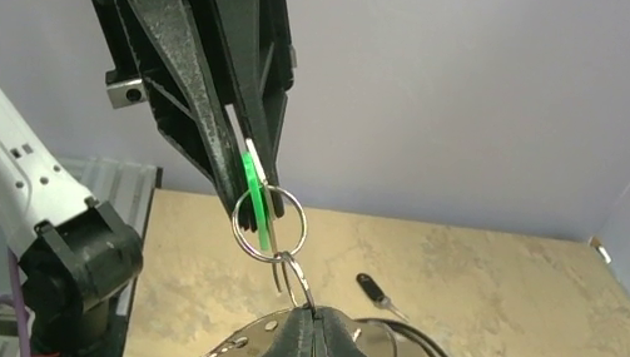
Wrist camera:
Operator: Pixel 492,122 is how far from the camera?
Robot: about 787 millimetres
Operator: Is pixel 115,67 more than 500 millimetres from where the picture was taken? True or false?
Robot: false
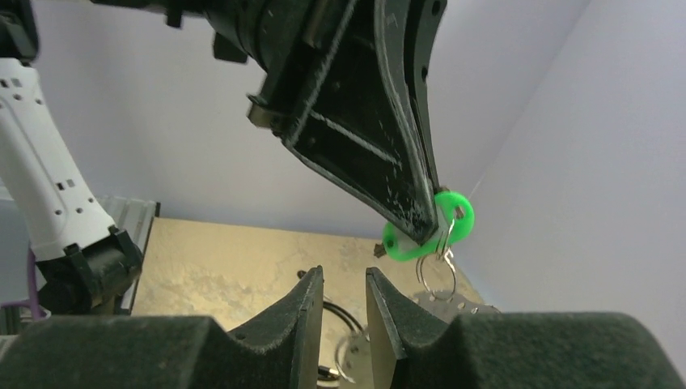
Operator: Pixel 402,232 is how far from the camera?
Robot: about 166 millimetres
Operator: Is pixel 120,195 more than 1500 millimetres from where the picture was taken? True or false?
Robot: false
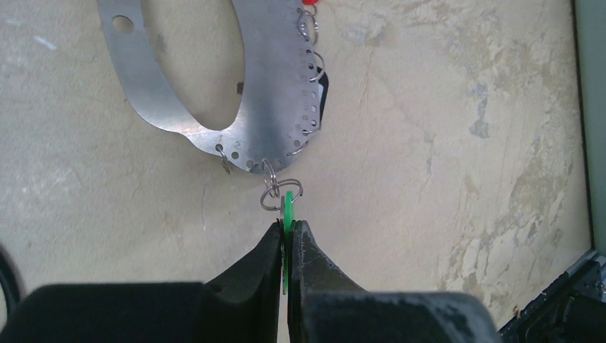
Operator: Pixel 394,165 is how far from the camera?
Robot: about 267 millimetres
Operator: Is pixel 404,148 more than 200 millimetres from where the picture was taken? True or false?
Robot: true
